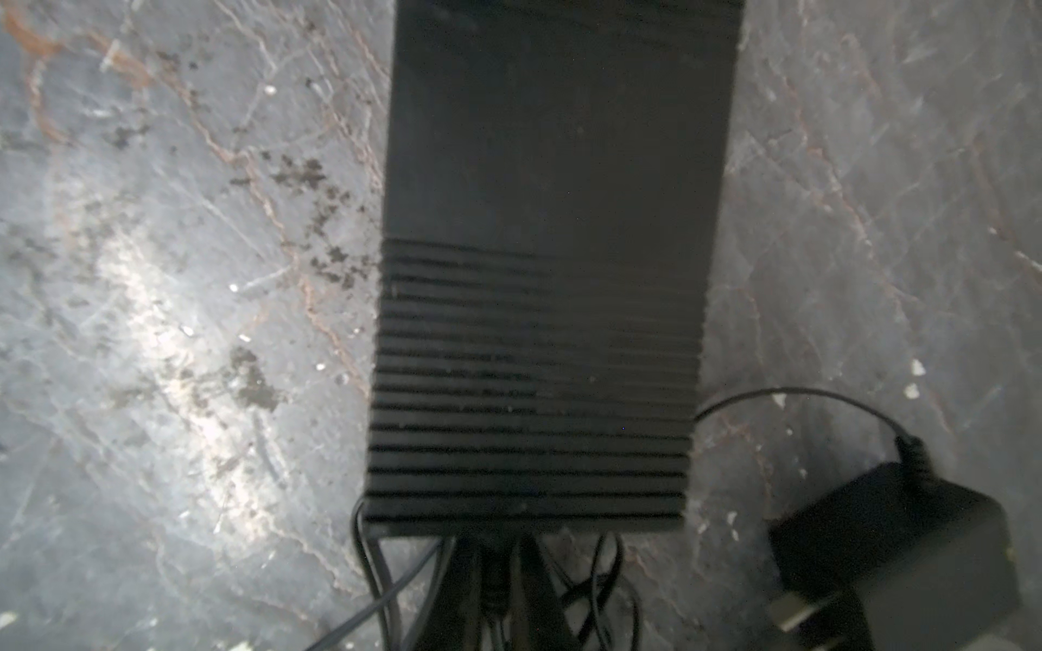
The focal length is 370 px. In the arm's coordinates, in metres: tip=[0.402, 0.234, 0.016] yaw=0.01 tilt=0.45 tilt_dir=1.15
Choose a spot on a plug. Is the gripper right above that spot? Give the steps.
Plug: at (494, 589)
Where the gripper would land: (495, 534)
Error right in the picture ≈ -0.003 m
Error up in the picture ≈ -0.003 m
Picture right, in the arm's axes = (cos(yaw), sin(yaw)) = (cos(0.01), sin(0.01)) = (1.000, 0.010)
Picture up, in the arm's axes = (-sin(yaw), cos(yaw)) = (-0.010, 1.000)
Move = error right · picture right + error up · picture up = -0.003 · (1.000, 0.010) + (-0.003) · (-0.010, 1.000) = (-0.003, -0.003) m
Goal = tip + move = (0.402, 0.234) + (-0.003, -0.003) = (0.399, 0.231) m
Distance to move = √((-0.003)² + (-0.003)²) = 0.004 m
Lined up (within 0.02 m)? 0.004 < 0.02, so yes
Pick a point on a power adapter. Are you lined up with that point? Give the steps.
Power adapter: at (896, 563)
Where the gripper would land: (495, 534)
Error right in the picture ≈ 0.101 m
Error up in the picture ≈ -0.007 m
Picture right, in the arm's axes = (cos(yaw), sin(yaw)) = (cos(0.01), sin(0.01)) = (1.000, 0.010)
Picture up, in the arm's axes = (-sin(yaw), cos(yaw)) = (-0.010, 1.000)
Move = error right · picture right + error up · picture up = 0.101 · (1.000, 0.010) + (-0.007) · (-0.010, 1.000) = (0.101, -0.006) m
Goal = tip + move = (0.402, 0.234) + (0.101, -0.006) = (0.503, 0.228) m
Distance to move = √(0.101² + (-0.006)²) = 0.101 m
Lined up (within 0.02 m)? 0.101 ≥ 0.02, so no
